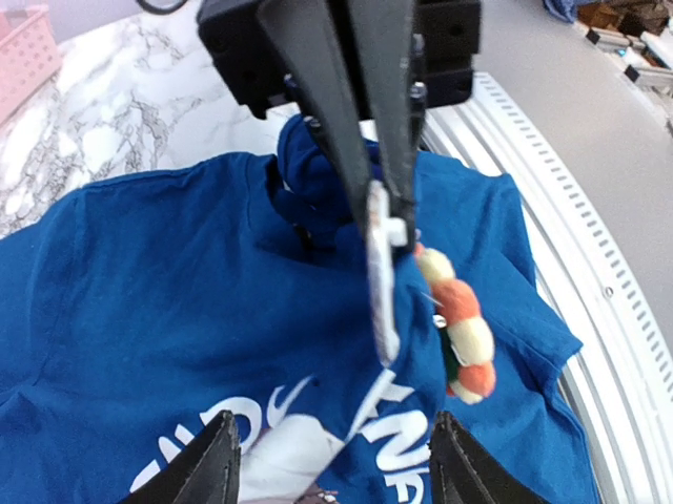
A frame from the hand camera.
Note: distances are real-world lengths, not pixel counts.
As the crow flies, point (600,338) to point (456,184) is 176 mm.
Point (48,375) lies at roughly 167 mm from the camera.
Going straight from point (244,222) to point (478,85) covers 304 mm.
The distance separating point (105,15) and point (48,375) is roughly 499 mm.
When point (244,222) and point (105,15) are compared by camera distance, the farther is point (105,15).
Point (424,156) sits 269 mm from the camera.
